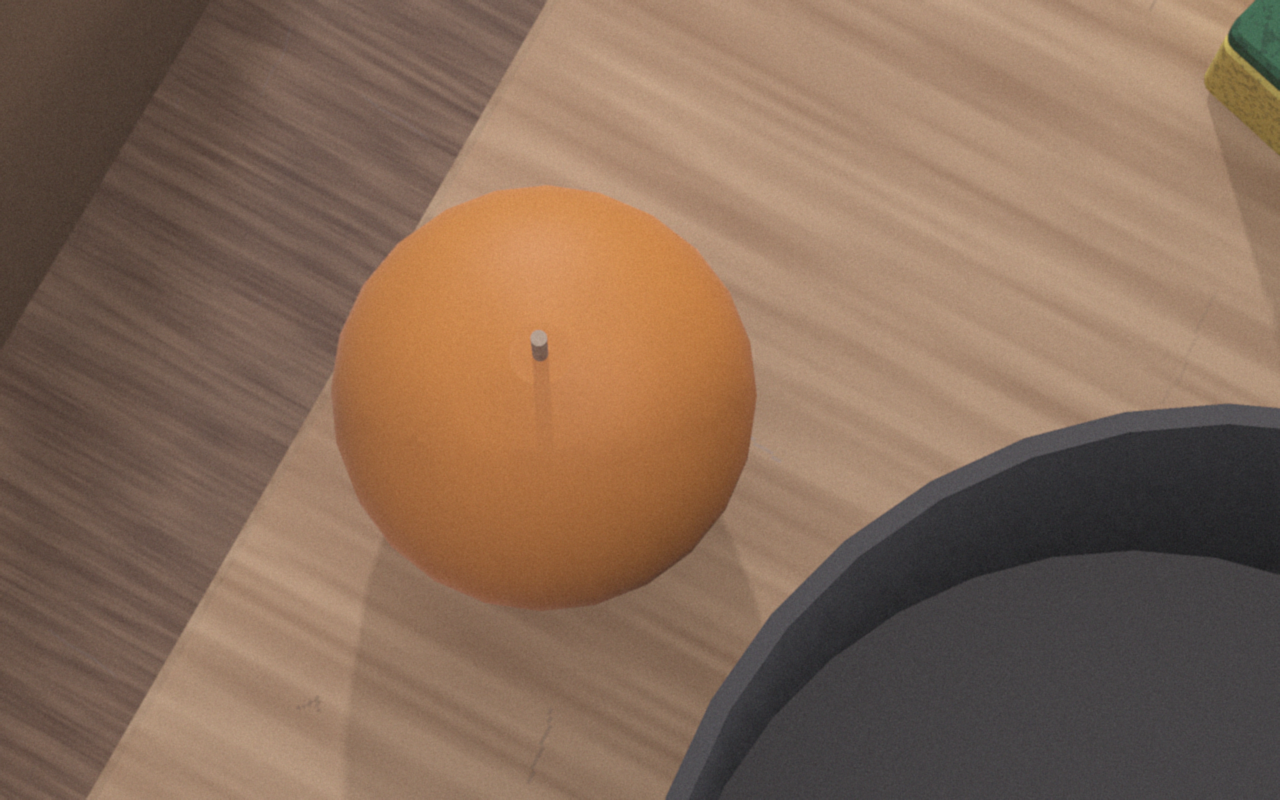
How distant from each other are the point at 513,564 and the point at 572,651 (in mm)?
48

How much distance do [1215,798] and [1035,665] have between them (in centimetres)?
3.7

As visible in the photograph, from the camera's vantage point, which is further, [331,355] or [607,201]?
[331,355]

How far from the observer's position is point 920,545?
20.01 inches

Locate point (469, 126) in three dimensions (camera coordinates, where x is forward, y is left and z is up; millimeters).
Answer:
(1478, 74, 119)

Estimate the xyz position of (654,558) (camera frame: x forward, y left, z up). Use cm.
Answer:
(53.2, -0.2, -2.5)

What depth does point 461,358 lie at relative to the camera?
517mm

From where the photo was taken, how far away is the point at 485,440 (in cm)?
51.5

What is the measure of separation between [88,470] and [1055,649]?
93.0 cm

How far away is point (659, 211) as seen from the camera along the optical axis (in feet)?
1.921

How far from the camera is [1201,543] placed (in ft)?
1.834

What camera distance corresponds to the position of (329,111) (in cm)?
147.9

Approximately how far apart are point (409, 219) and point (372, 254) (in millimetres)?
22

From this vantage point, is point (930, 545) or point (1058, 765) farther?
point (1058, 765)

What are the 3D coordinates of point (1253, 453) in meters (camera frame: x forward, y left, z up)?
(0.496, -0.090, -0.008)

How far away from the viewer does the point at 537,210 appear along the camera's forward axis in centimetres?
53.0

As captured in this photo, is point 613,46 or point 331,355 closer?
point 613,46

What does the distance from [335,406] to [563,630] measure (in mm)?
60

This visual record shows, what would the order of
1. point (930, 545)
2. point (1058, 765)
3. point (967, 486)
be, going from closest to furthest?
point (967, 486) < point (930, 545) < point (1058, 765)

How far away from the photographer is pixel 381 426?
0.523m

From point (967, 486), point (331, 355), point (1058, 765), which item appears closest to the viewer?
point (967, 486)

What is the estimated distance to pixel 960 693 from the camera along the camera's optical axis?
564 mm

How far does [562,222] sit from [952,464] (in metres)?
0.090
